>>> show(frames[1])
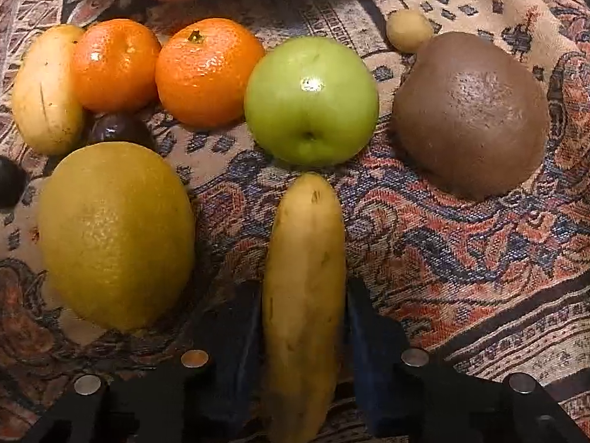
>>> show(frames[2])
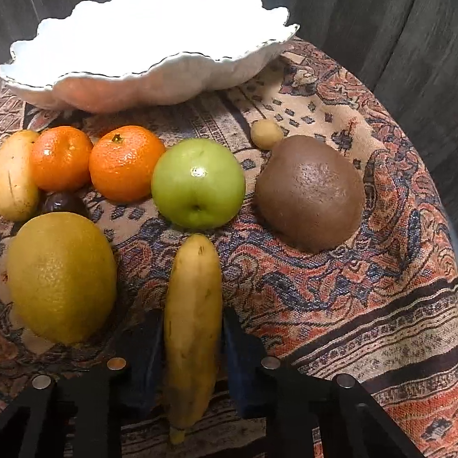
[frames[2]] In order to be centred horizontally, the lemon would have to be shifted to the right.
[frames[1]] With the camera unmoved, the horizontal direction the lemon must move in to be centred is right.
